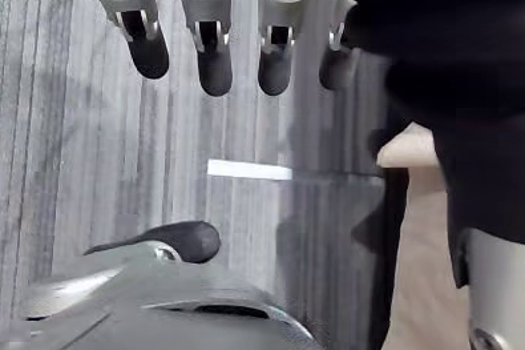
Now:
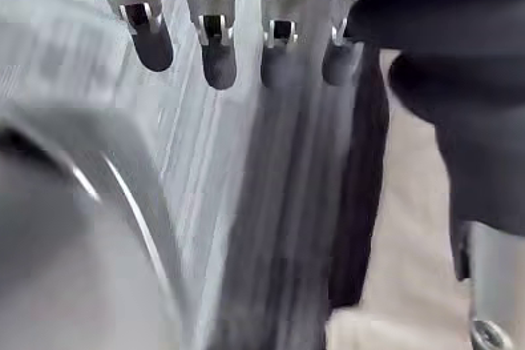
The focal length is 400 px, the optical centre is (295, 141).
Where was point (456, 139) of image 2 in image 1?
on the gripper
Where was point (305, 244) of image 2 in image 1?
hidden
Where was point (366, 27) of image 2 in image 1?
on the gripper
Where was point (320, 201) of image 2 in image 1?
hidden
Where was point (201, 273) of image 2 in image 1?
hidden
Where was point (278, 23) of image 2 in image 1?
on the gripper
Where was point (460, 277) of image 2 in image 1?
on the gripper
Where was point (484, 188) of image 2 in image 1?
on the gripper
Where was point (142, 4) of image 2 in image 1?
on the gripper
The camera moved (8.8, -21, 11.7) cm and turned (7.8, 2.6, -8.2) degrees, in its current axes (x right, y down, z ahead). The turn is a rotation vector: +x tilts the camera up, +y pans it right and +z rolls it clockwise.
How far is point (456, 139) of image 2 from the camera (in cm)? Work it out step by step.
In image 1: it moves with the camera, so can't triangulate
Depth by eye ≈ 7.5 cm
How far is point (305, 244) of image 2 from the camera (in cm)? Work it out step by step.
In image 1: hidden, so can't triangulate
Depth by eye ≈ 59.4 cm
